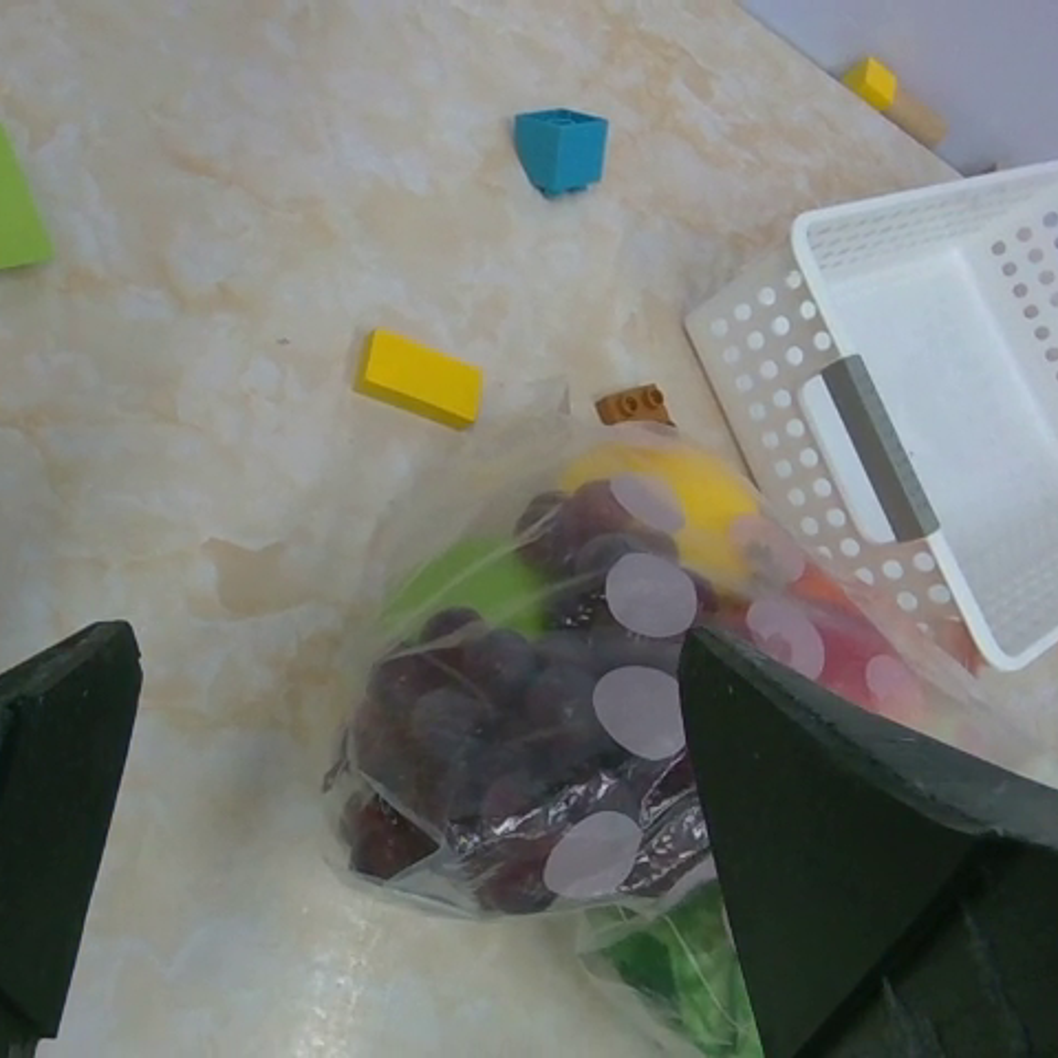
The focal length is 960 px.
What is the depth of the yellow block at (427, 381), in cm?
40.2
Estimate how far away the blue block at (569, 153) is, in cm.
45.3
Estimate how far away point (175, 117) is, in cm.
38.2
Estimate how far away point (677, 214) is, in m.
0.50
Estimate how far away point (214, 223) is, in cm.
37.6
